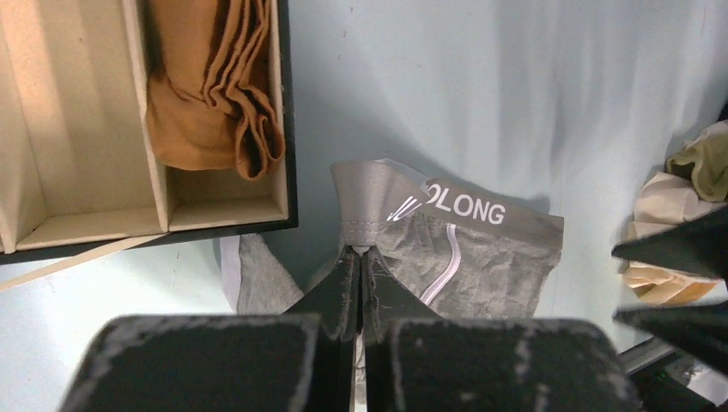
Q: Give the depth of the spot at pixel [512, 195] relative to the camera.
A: Around 32.7 centimeters.
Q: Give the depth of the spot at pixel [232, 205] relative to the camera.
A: Around 20.8 centimeters.
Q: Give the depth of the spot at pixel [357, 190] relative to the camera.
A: Around 12.7 centimeters.
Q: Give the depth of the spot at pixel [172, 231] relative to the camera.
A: Around 17.7 centimeters.
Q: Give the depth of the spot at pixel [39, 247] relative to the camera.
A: Around 16.0 centimeters.
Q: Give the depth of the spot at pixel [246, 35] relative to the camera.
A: Around 16.8 centimeters.
